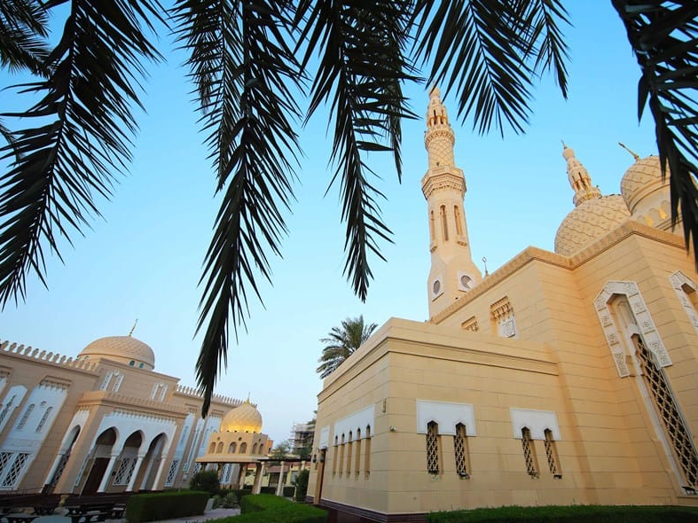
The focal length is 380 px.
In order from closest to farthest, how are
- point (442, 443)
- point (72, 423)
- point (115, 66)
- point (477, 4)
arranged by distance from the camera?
point (477, 4) < point (115, 66) < point (442, 443) < point (72, 423)

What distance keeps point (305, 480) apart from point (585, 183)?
19357mm

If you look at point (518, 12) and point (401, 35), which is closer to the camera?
point (518, 12)

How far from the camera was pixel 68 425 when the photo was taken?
19637 mm

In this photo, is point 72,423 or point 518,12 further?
point 72,423

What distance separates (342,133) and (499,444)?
6725 millimetres

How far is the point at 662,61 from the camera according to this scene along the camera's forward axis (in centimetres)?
112

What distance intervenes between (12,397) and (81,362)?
9.71ft

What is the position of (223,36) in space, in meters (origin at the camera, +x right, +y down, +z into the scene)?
(-0.86, -1.62, 2.93)

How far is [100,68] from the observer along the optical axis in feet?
7.04

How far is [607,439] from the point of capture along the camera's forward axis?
23.5 feet

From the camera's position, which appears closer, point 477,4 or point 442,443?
point 477,4

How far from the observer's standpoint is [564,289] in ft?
29.9

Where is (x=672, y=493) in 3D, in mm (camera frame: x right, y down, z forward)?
(5837, 4178, 6122)

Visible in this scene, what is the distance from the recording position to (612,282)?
8.24 metres

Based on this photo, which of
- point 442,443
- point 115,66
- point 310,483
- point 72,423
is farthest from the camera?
point 72,423

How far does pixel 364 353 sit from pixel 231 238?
6.98m

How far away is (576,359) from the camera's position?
26.7ft

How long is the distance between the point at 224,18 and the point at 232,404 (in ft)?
104

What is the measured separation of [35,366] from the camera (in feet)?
63.3

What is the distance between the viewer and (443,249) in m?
15.5

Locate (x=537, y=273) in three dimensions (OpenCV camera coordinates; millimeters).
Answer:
(4784, 311, 9059)

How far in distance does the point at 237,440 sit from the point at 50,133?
23.6 m
